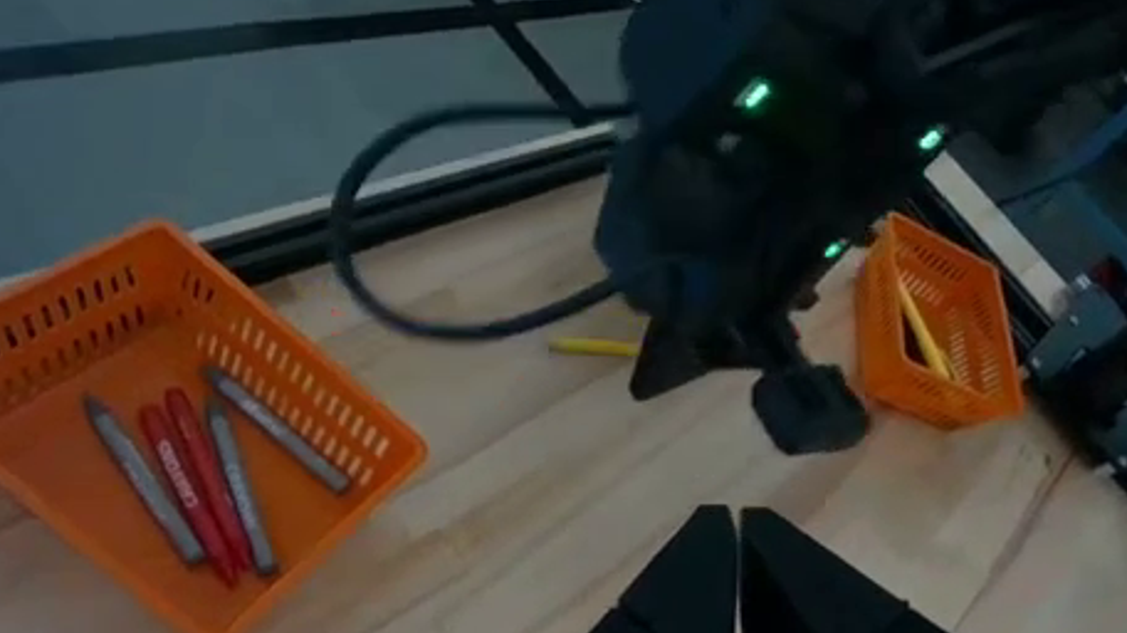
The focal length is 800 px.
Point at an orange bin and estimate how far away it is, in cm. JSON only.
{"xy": [950, 280], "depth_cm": 65.9}
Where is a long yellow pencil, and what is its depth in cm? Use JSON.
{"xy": [905, 302], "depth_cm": 61.9}
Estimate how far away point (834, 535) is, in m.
0.502
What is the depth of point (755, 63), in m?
0.246
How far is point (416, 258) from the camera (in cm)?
45.5
